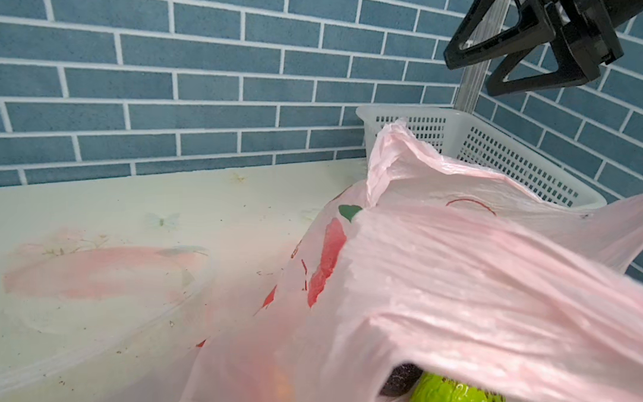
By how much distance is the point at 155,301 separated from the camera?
0.418 m

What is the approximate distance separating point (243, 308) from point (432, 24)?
603 mm

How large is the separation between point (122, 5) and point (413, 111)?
0.460m

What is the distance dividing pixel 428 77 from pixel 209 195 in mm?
487

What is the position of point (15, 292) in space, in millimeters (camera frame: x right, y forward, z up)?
(-277, 409, -80)

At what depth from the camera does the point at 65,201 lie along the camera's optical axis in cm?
53.2

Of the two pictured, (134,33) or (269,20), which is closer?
(134,33)

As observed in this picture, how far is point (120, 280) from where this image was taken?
43.5cm

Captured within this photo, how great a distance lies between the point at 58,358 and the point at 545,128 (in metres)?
0.785

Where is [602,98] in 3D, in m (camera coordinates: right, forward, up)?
(0.479, 0.627, 0.163)

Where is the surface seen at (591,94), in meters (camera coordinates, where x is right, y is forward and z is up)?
(0.468, 0.642, 0.172)

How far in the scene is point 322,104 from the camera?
0.726 metres

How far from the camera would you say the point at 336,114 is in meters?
0.748

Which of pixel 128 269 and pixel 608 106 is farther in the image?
pixel 608 106

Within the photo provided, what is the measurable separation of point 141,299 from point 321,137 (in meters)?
0.433

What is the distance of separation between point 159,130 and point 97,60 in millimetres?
107

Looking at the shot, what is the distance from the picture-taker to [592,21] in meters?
0.237

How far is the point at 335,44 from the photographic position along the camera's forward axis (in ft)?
2.250

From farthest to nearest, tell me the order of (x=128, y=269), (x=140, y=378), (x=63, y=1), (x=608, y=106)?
(x=608, y=106)
(x=63, y=1)
(x=128, y=269)
(x=140, y=378)

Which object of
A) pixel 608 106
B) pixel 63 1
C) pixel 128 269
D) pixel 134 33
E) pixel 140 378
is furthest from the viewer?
pixel 608 106

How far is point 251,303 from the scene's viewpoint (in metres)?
0.427

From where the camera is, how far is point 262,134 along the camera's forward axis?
0.703 meters

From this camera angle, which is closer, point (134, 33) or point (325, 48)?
point (134, 33)
